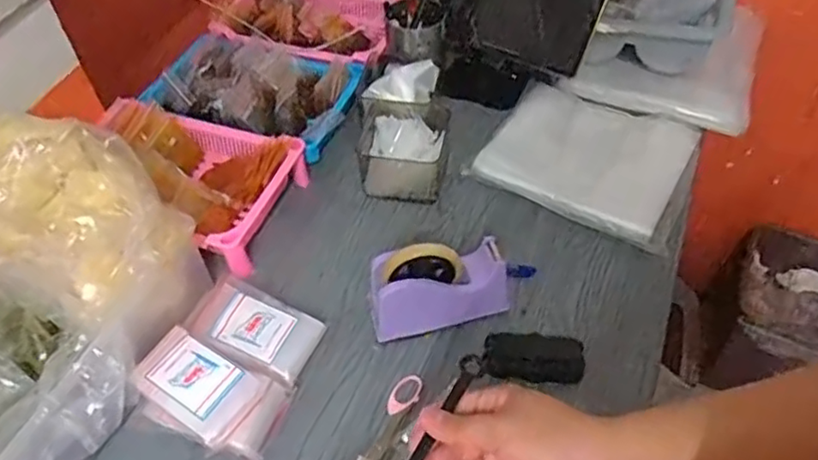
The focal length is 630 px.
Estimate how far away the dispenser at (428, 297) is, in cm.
71.5
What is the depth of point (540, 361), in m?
0.700
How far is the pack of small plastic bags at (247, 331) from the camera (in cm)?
71.6
